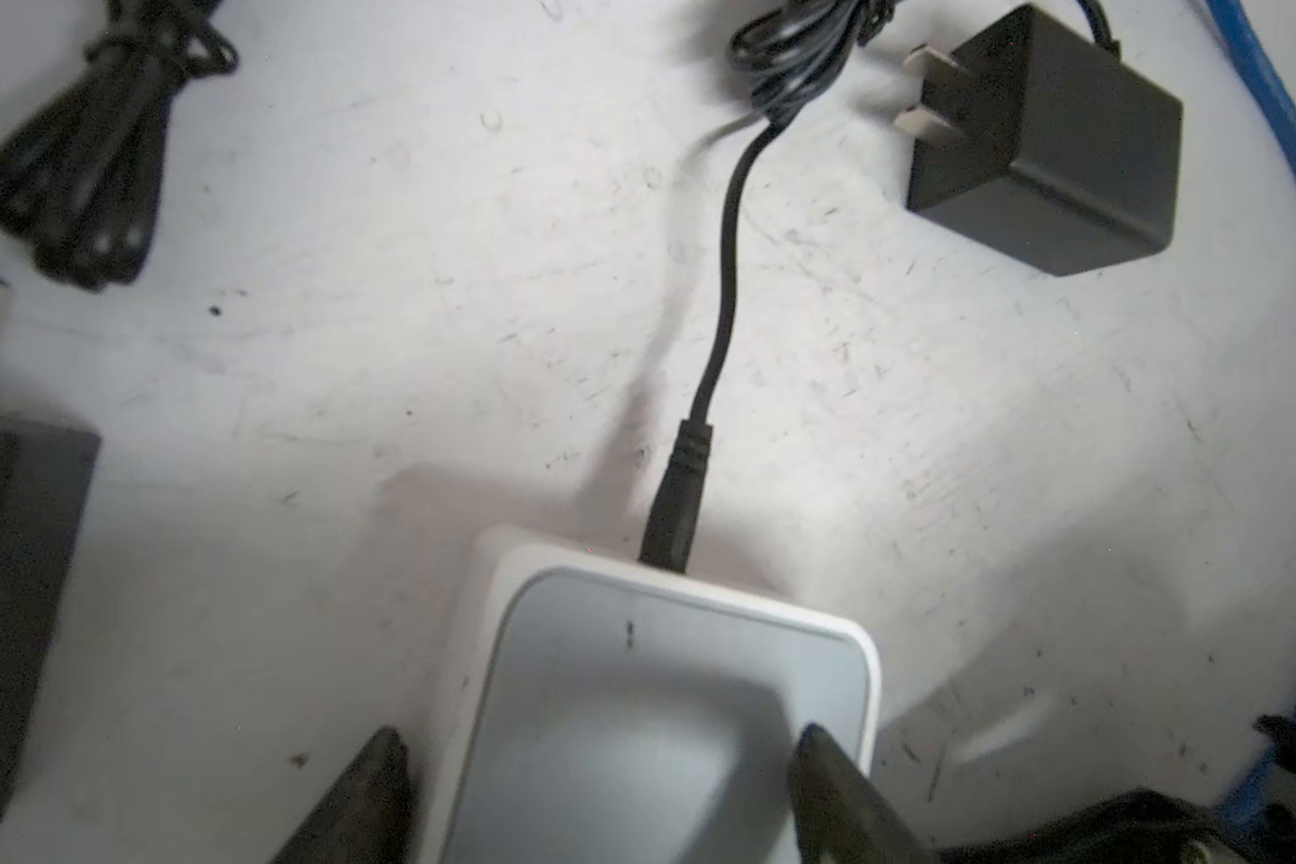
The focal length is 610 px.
To place a cup beside the black adapter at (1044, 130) on the side away from the black power lead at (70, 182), should it go left or right of the black adapter in the image? right
With x increasing toward the image's left edge, which of the black power lead or the black adapter has the smaller x? the black adapter
If the black adapter and the black power lead were towed in a line straight toward the camera, would the black adapter be in front? no
